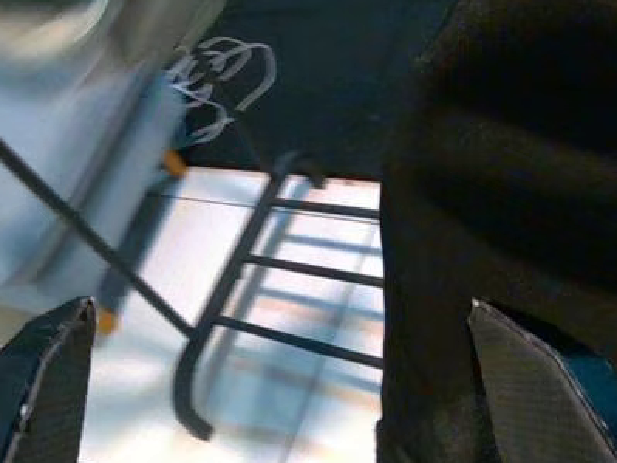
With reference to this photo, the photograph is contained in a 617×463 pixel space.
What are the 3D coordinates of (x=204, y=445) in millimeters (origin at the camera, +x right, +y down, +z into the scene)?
(-151, 309, 893)

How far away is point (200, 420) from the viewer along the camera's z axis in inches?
34.20

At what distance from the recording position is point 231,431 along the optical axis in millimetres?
891

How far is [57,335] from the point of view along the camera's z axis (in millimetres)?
88

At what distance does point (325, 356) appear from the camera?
35.87 inches

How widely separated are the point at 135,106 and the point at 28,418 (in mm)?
924

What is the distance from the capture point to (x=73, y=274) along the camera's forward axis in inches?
33.92

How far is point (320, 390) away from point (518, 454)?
0.816m

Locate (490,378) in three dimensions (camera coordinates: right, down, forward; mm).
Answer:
(29, 24, 106)

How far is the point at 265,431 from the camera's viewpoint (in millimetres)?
879

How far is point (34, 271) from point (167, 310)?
0.186 m

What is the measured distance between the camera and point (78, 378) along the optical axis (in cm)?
9.2

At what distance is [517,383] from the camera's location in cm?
9.8

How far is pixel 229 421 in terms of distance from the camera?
0.898m

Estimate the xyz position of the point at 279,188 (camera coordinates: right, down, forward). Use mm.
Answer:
(-47, -66, 950)
